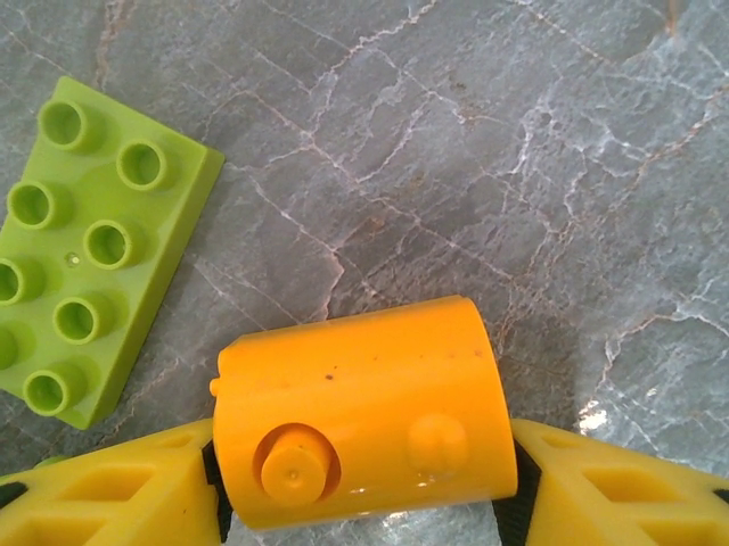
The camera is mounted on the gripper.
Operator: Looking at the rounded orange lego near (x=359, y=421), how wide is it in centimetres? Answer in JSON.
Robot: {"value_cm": 3.1}
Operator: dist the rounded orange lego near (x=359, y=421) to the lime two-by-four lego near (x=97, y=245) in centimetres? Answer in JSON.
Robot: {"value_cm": 6.0}
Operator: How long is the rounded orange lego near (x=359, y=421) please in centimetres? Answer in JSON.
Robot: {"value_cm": 4.4}
